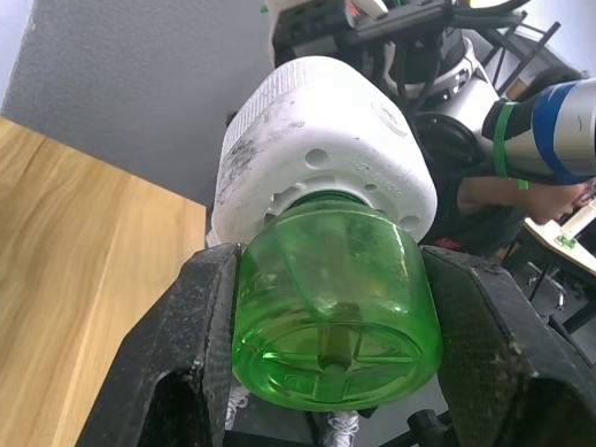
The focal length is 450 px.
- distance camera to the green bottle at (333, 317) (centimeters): 8.0
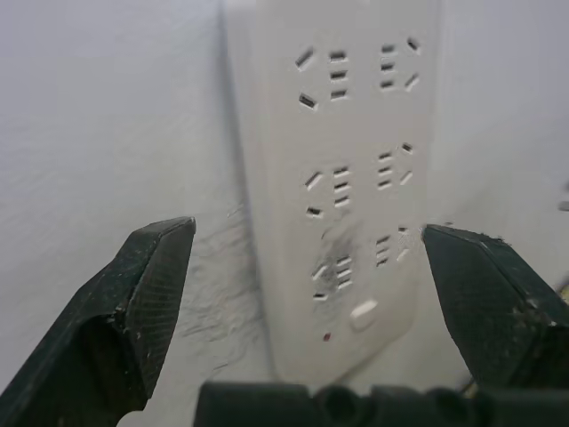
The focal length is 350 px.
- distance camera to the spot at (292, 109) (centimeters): 12.1
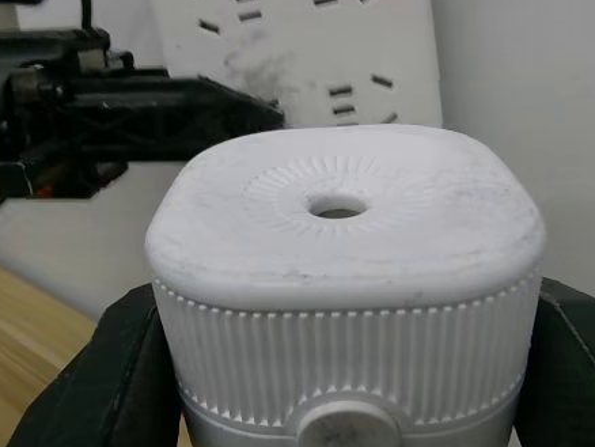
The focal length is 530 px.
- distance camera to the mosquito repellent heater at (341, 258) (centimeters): 6.4
